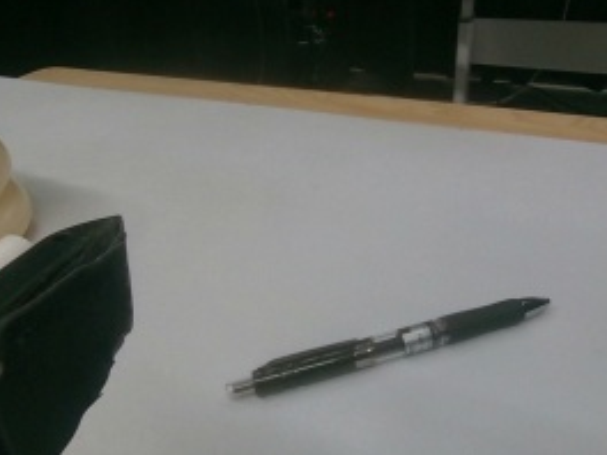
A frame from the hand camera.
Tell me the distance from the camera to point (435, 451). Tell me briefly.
By my estimate, point (435, 451) is 7.2 in from the camera.
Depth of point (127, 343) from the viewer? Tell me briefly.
The distance between the lens and point (127, 343) is 9.4 in.
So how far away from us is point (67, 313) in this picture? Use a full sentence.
The estimated depth of point (67, 313) from the camera is 2.7 in.
